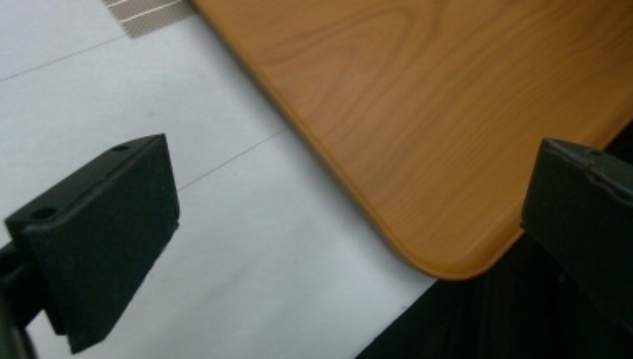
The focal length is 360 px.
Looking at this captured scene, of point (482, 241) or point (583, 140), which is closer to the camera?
point (482, 241)

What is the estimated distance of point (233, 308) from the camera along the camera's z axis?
152 mm

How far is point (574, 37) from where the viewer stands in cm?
25.5

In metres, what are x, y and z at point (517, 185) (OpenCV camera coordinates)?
(0.112, 0.003, 0.198)

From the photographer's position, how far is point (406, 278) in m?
0.171

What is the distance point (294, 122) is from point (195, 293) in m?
0.092

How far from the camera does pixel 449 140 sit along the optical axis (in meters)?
0.201

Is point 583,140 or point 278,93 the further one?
point 583,140

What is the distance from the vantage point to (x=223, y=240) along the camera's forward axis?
16.2 cm

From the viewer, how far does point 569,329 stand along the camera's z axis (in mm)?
168

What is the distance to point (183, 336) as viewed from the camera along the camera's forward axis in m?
0.145

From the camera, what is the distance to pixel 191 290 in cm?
15.2

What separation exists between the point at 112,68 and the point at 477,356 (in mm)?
225

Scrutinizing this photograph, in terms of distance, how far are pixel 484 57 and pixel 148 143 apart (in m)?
0.222

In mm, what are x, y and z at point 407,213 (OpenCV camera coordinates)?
(46, 17, 180)

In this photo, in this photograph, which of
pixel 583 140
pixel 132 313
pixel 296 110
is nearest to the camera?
pixel 132 313

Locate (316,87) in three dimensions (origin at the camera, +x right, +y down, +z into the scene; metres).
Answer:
(0.000, -0.051, 0.199)

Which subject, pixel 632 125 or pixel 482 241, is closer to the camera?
pixel 482 241

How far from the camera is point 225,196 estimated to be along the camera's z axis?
17.0 centimetres

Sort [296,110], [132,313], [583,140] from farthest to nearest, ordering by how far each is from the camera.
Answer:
[583,140] → [296,110] → [132,313]

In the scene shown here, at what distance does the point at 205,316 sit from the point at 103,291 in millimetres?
92

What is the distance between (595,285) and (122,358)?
154 mm

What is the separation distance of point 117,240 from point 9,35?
0.181 m
